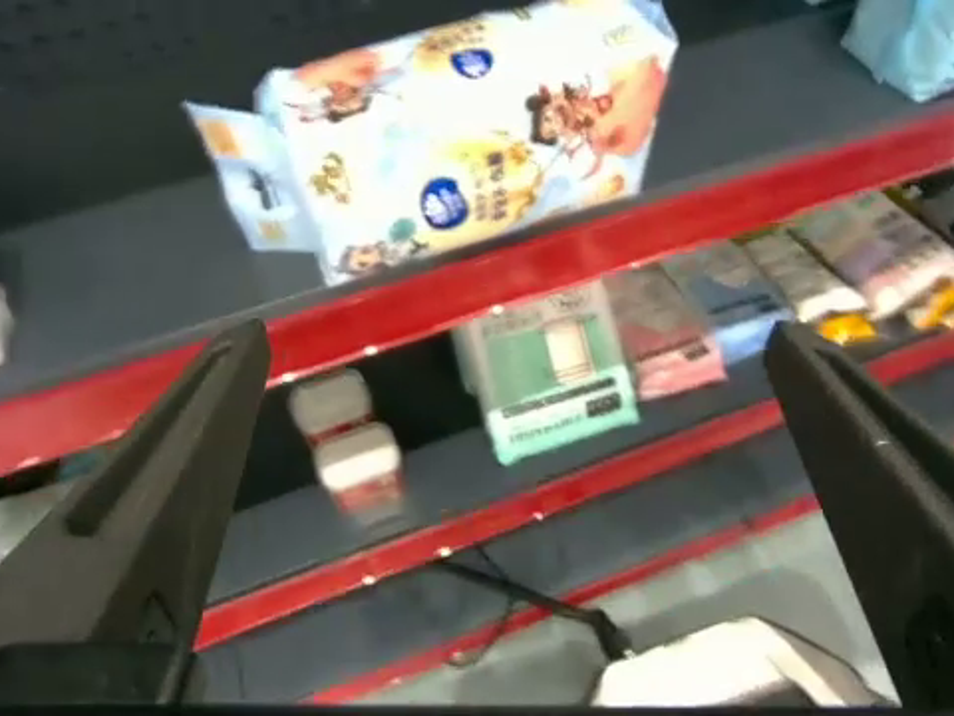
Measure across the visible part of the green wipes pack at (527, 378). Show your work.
Actual size: about 17.0 cm
Edges: (478, 395), (619, 349)
Apparent size = sqrt((619 - 478)^2 + (395 - 349)^2) = 148 px
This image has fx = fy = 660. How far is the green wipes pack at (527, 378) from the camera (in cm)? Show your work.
Depth = focal length * actual size / apparent size = 660 * 17.0 / 148 = 75.8 cm
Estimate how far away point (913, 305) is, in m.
0.833
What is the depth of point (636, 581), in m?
1.043
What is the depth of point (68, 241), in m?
0.410
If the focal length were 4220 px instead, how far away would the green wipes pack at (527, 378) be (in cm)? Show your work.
Depth = focal length * actual size / apparent size = 4220 * 17.0 / 148 = 484.7 cm
